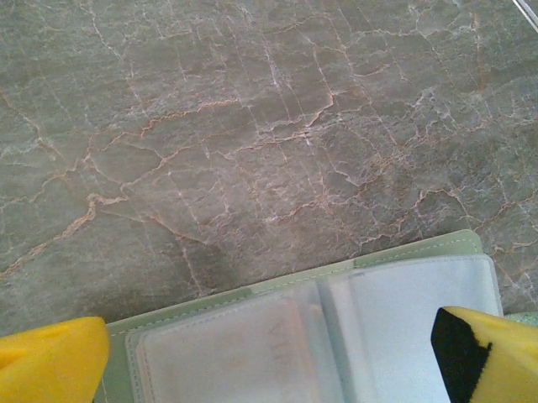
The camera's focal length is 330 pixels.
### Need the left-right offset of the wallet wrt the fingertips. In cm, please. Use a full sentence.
The left/right displacement of the wallet relative to the tool tip is 2.6 centimeters to the right.

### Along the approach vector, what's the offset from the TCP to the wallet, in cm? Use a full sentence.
The remaining forward travel before the fingers are even with the wallet is 2.4 centimeters.

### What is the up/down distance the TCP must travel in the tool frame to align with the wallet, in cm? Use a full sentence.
In the wrist camera image, the vertical offset of the wallet from the gripper's pointing line is 2.8 centimeters down.

